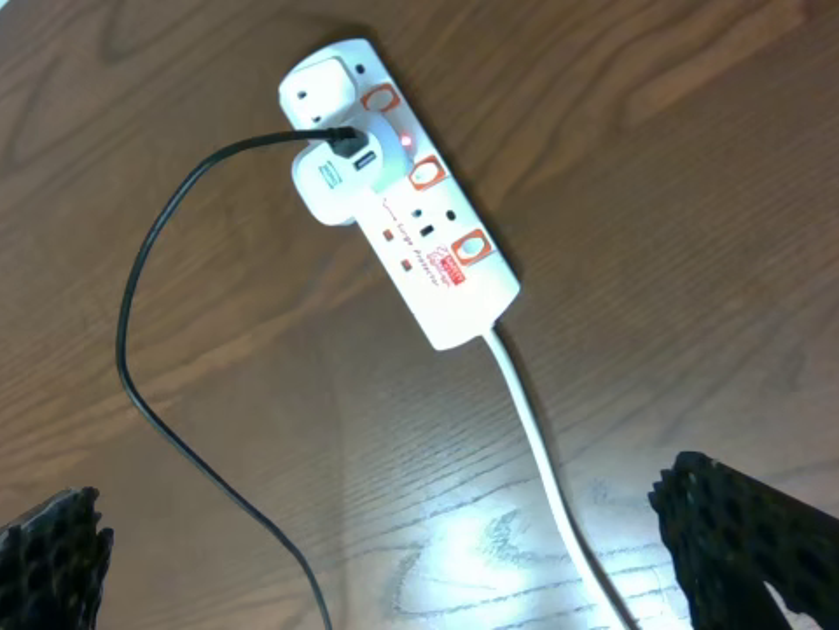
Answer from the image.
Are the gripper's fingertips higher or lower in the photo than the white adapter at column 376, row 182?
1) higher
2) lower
2)
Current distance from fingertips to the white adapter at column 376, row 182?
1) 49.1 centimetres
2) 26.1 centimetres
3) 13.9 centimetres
2)
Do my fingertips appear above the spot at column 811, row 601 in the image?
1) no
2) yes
2)
